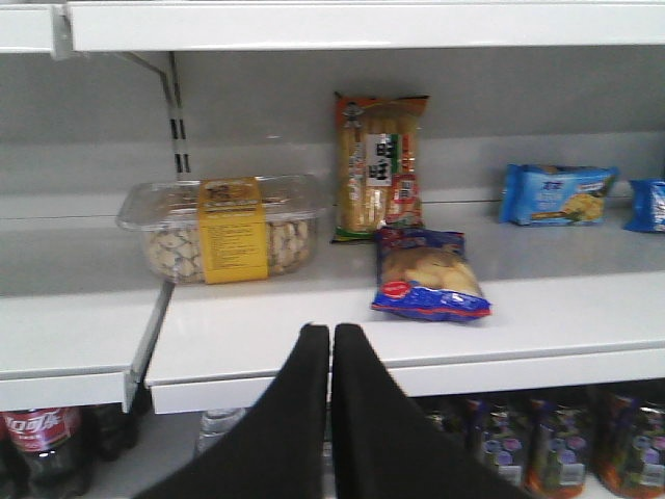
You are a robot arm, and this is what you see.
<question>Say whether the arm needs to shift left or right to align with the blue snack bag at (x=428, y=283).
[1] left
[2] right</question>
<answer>[2]</answer>
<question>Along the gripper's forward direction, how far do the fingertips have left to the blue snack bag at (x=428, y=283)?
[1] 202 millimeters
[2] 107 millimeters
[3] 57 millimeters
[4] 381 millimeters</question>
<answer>[4]</answer>
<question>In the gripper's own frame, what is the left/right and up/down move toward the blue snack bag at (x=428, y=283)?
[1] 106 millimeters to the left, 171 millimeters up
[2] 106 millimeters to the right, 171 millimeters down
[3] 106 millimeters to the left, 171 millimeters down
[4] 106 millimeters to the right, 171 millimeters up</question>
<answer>[2]</answer>
